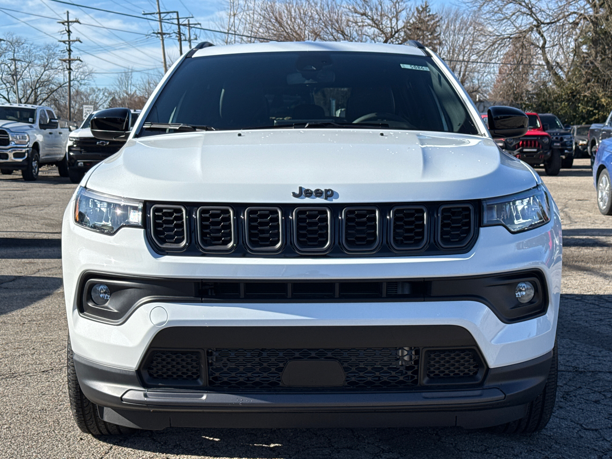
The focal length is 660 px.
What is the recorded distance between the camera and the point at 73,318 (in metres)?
2.38

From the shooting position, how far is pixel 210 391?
224 cm

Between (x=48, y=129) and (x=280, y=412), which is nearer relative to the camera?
(x=280, y=412)

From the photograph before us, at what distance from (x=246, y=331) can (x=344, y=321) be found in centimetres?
33

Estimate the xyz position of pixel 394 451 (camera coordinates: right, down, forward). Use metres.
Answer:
(0.36, 0.91, 2.70)

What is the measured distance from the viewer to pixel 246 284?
7.28ft

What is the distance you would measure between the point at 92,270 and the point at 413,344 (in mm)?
1134

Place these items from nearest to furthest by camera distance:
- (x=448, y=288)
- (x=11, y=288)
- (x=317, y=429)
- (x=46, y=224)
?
(x=448, y=288) → (x=317, y=429) → (x=11, y=288) → (x=46, y=224)

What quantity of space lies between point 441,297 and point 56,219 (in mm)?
9037

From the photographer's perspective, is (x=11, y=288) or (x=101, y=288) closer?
(x=101, y=288)

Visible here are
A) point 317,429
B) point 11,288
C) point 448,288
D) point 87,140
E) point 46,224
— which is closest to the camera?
point 448,288

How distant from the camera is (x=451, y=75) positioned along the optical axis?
3.77m

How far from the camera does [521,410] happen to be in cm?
245

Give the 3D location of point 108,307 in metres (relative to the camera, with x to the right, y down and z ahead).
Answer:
(-0.69, 0.27, 2.29)

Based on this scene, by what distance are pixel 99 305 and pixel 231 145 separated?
0.84 meters

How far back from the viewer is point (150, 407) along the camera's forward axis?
226 cm

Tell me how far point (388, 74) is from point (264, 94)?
0.75m

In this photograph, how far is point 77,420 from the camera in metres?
2.70

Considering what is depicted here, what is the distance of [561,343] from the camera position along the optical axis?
4.13m

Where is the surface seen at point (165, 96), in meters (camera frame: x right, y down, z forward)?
(-0.79, -0.75, 3.70)

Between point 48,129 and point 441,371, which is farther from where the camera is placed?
point 48,129

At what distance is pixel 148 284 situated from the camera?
2.22 m

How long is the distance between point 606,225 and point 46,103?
255 feet
